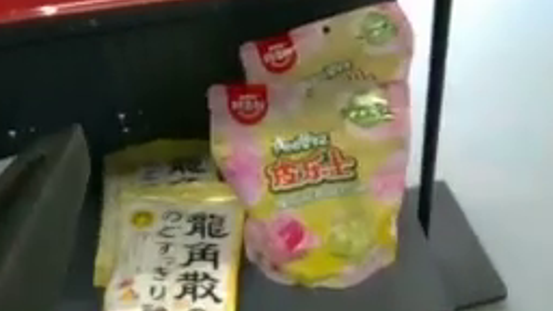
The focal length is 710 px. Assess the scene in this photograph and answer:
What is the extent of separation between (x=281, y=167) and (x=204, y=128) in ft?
0.79

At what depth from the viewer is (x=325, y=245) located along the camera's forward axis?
25.81 inches

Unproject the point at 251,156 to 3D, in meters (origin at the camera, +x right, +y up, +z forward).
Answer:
(-0.020, -0.002, 0.621)

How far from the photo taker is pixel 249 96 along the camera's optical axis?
613 mm

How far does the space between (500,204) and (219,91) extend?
3.161ft

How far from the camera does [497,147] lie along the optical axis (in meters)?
1.53

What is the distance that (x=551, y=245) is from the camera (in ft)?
4.41

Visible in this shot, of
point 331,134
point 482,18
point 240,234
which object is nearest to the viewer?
point 331,134

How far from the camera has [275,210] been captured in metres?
0.64

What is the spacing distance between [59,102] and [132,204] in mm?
147

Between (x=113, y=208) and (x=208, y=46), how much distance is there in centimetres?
19.9

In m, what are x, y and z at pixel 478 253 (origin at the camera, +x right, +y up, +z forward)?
(0.377, -0.184, 1.302)

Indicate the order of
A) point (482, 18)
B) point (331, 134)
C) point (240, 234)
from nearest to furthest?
1. point (331, 134)
2. point (240, 234)
3. point (482, 18)

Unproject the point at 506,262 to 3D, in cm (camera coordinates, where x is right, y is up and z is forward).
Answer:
(43.5, -20.3, 131.7)

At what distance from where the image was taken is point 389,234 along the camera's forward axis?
673mm

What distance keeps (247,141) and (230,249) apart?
13.9 centimetres

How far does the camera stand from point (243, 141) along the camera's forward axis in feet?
2.03

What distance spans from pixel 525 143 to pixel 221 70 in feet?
3.16

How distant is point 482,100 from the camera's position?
1.63 m

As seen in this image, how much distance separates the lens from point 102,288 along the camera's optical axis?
0.71m

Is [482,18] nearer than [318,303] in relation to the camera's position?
No

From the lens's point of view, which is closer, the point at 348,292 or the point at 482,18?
the point at 348,292
